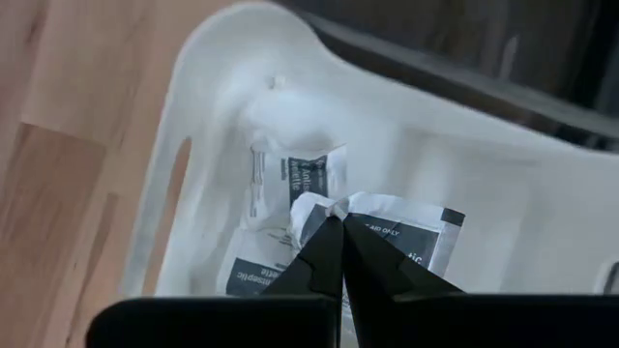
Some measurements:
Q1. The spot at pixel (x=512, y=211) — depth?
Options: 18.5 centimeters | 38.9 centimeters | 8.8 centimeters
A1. 18.5 centimeters

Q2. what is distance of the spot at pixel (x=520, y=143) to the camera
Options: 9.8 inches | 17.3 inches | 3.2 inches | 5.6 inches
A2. 5.6 inches

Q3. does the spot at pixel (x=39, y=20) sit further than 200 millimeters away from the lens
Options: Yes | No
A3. No

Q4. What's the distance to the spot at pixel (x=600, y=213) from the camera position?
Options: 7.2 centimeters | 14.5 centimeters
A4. 14.5 centimeters

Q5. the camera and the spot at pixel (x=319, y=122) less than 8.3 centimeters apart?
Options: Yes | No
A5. No

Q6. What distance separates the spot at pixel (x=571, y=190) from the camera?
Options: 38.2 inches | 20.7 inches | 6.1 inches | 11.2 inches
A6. 6.1 inches

